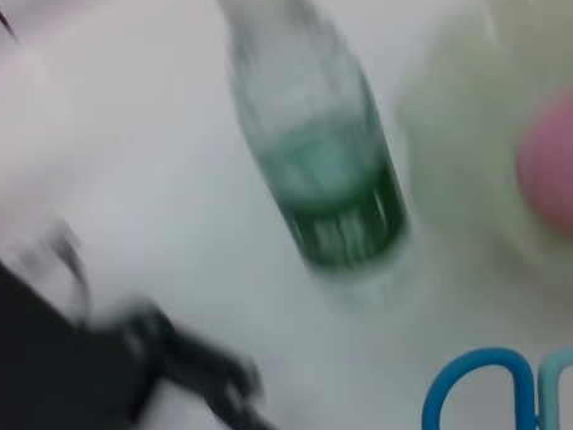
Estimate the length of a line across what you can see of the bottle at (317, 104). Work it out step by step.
True size ≈ 5.6 cm
Edges: (242, 128), (369, 89)
Apparent size = √((369 − 242)² + (128 − 89)²) = 133 px
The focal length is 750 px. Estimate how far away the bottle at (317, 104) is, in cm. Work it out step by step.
Distance = focal length × true size ÷ apparent size = 750 × 5.6 ÷ 133 = 31.6 cm
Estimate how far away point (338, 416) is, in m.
0.349
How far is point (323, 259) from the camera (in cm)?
35.5
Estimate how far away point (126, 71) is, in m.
0.549
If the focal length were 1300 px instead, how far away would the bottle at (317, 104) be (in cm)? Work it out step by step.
Distance = focal length × true size ÷ apparent size = 1300 × 5.6 ÷ 133 = 54.7 cm
